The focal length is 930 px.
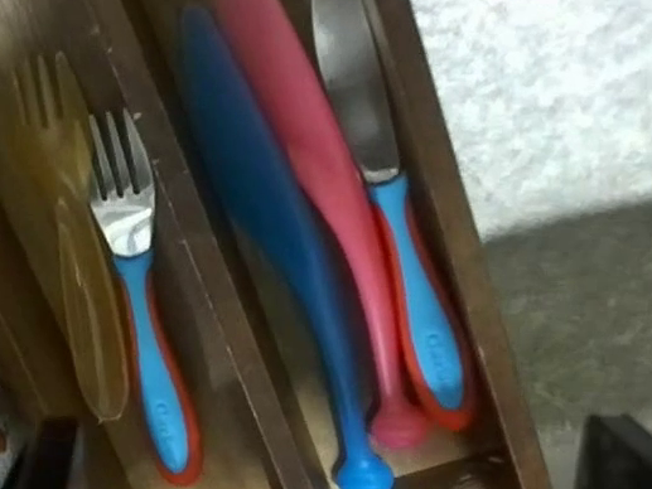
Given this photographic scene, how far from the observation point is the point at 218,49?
0.279 m

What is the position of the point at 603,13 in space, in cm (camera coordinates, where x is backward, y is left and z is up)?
(-96.4, -25.6, 21.6)

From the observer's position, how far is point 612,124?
98.8 centimetres

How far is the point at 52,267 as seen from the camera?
312 mm

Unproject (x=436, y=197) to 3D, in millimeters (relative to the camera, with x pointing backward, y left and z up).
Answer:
(-269, -30, 13)

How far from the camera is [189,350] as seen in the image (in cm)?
31.4

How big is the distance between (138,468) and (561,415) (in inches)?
32.12

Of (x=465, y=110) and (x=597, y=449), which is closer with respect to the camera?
(x=597, y=449)

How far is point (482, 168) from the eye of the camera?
0.994 m

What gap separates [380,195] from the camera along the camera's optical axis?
286mm

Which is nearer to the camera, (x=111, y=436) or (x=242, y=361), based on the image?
(x=242, y=361)

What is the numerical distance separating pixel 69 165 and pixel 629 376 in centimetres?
86.8

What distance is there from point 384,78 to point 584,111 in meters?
0.750

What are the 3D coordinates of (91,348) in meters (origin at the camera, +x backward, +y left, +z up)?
(-0.311, 0.081, -0.036)

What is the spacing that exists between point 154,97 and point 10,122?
0.070 meters

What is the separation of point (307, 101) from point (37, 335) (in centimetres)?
11.5

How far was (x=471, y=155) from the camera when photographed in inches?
38.99

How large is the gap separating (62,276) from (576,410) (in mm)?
847

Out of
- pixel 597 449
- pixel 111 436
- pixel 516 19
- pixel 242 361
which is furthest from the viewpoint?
pixel 516 19

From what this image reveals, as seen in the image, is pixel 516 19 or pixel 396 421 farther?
pixel 516 19

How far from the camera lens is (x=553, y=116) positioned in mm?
985

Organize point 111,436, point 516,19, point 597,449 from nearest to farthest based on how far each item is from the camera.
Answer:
point 597,449 < point 111,436 < point 516,19

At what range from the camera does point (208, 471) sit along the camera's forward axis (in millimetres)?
318
